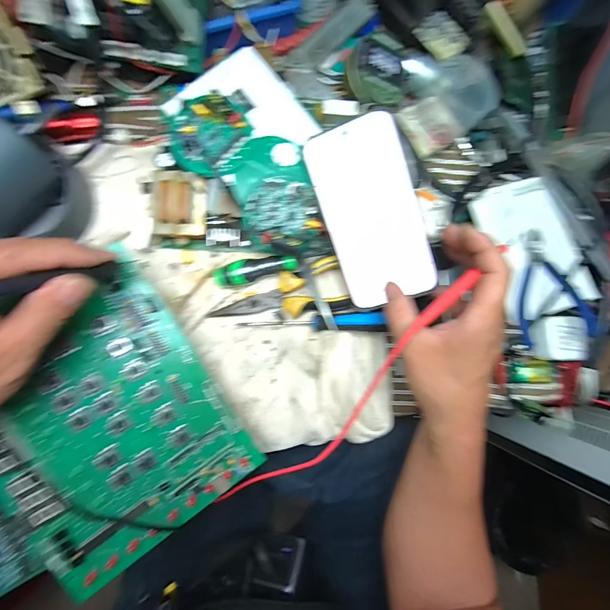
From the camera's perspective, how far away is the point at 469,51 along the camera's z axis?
368 millimetres

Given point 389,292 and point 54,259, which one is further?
point 389,292

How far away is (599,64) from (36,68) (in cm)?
52.1

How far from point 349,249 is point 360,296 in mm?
46

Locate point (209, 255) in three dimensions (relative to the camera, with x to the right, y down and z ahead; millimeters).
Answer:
(-99, -51, 320)

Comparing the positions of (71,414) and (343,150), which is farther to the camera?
(343,150)

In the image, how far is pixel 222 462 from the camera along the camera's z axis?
0.261m

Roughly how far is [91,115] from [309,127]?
213 millimetres

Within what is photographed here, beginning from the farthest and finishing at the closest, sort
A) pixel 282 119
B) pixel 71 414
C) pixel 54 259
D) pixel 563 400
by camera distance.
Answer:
pixel 563 400
pixel 282 119
pixel 71 414
pixel 54 259

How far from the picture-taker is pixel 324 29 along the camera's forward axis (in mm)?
319

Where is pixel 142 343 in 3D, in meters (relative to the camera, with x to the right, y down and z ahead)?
(-0.130, 0.031, 0.250)

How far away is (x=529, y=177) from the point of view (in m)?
0.336

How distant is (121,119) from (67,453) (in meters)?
0.314

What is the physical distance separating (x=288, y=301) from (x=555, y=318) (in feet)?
0.947

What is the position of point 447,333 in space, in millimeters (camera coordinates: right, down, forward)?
(108, 22, 236)

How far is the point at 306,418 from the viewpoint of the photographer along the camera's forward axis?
309 mm

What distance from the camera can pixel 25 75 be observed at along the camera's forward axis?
0.837ft

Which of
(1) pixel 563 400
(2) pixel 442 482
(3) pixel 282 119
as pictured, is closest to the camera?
(2) pixel 442 482

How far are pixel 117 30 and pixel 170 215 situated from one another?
0.155m

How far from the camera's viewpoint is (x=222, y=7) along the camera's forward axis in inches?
11.27

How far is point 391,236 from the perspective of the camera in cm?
28.0

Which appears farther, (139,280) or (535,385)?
(535,385)

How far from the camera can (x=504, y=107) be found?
35.1 centimetres
